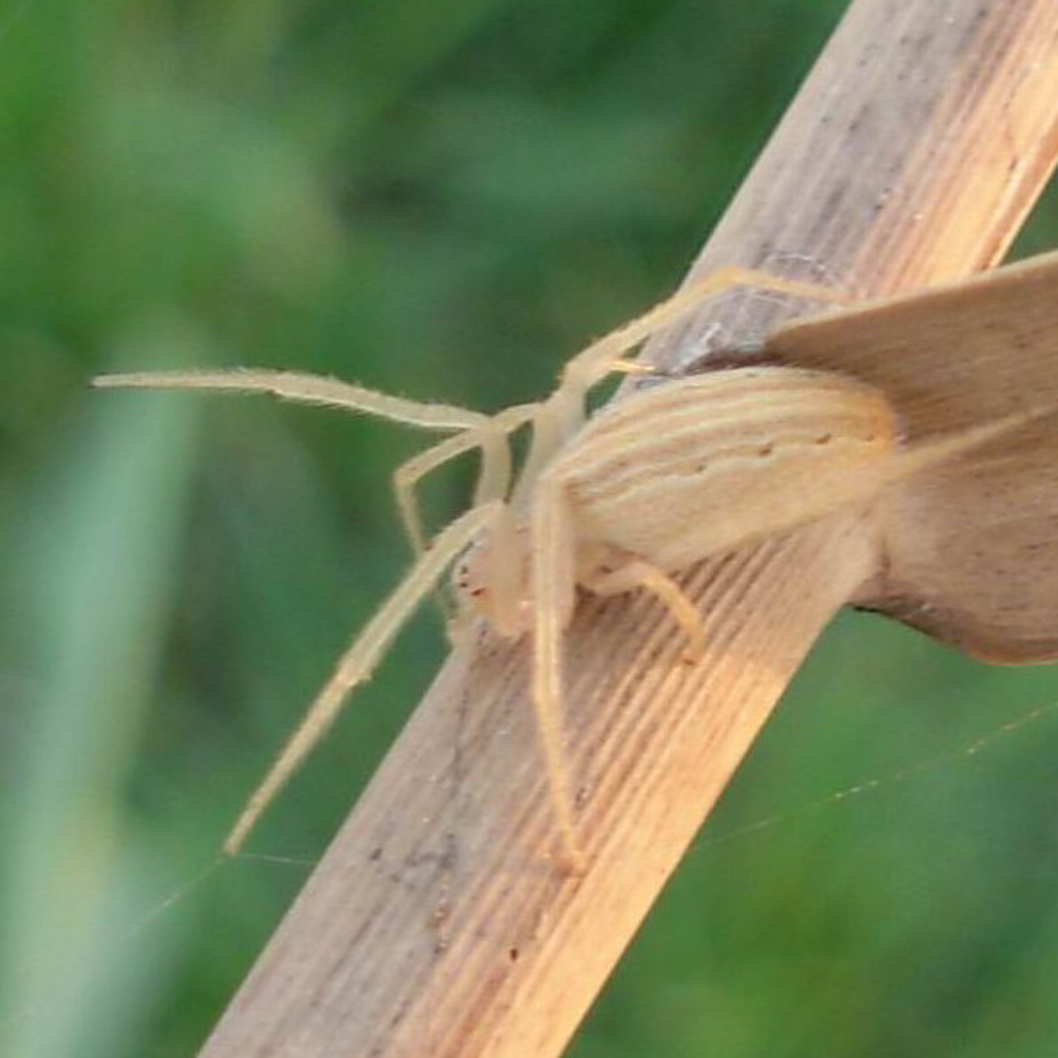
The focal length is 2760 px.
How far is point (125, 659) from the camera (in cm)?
7.8
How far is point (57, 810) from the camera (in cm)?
7.6
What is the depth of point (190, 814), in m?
0.081
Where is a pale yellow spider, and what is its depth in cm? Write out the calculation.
Position in the image: (600, 498)
Endpoints: (229, 841), (1007, 420)
Size in the image = sqrt((1007 - 229)^2 + (841 - 420)^2) = 885 px
Physical size ≈ 1.8 cm
Depth = focal length * physical size / size in the image = 2760 * 1.8 / 885 = 5.6 cm
